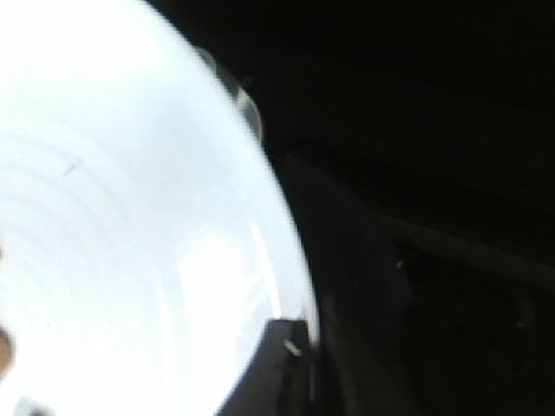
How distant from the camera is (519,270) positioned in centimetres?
19.4

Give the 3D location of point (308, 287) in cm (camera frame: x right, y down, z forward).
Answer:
(0.5, 1.4, 11.7)

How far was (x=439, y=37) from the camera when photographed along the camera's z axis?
0.211 m

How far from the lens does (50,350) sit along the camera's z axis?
154 mm

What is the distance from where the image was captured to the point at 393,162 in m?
0.209

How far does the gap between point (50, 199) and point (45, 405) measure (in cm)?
4.6

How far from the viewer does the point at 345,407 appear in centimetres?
8.4

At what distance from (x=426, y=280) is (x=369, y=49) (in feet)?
0.254

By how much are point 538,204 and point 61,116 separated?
0.134m

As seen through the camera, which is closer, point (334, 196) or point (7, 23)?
point (7, 23)

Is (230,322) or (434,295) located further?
(434,295)

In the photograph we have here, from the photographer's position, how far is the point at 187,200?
138 mm

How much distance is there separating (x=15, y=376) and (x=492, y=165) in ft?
0.466

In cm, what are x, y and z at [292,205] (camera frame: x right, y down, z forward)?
(0.5, -0.1, 21.6)

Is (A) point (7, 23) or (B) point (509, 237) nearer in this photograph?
(A) point (7, 23)

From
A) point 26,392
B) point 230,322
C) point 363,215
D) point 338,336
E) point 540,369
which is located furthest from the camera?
point 363,215

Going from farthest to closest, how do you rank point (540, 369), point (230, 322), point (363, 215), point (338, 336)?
point (363, 215)
point (540, 369)
point (230, 322)
point (338, 336)

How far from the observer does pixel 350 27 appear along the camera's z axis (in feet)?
0.721

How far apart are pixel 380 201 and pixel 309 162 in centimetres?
2.7

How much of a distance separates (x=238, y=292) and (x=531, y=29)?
0.132 m

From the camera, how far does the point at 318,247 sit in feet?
0.695

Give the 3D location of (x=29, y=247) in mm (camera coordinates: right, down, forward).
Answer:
(-57, 9, 156)

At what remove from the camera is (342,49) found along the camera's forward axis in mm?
220
